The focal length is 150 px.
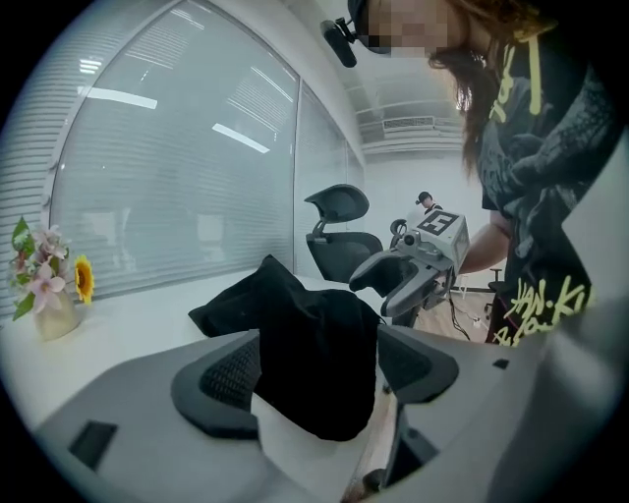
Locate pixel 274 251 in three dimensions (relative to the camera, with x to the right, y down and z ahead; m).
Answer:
(-0.232, -0.015, 0.826)

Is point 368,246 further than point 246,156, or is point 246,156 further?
point 246,156

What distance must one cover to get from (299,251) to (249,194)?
489 mm

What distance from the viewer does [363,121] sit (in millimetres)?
2169

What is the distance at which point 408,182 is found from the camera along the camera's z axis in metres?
2.372

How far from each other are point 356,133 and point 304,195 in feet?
7.138

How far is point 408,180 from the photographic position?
7.764 feet

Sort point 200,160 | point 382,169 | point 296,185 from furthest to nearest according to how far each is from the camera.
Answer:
point 382,169 > point 296,185 > point 200,160

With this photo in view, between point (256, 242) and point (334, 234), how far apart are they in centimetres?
38.9

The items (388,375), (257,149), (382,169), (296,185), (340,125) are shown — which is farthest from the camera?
(382,169)

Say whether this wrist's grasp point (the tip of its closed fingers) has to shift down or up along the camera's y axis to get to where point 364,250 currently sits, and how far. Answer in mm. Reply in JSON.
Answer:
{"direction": "up", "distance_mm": 67}

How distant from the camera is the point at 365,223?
2788 millimetres

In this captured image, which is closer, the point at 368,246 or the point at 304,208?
the point at 368,246

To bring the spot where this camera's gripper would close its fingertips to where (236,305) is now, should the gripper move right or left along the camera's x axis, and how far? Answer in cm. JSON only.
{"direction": "left", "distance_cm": 12.5}

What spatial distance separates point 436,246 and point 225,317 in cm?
32.8

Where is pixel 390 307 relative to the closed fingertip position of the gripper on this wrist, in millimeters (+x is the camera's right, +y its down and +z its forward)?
(80, 10, 47)

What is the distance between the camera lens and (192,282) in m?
0.430

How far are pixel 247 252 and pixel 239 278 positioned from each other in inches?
7.01

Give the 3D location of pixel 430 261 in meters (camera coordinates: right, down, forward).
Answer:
(0.169, 0.012, 0.185)

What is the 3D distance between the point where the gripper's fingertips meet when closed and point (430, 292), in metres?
0.168

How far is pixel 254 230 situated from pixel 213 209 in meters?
0.218

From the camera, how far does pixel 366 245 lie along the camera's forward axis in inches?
20.57

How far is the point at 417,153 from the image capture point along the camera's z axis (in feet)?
7.278

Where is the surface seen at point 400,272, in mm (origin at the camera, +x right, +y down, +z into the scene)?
(144, 32, 230)

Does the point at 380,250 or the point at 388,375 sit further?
the point at 380,250

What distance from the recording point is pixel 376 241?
491 mm

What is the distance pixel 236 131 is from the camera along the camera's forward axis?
1.703 feet
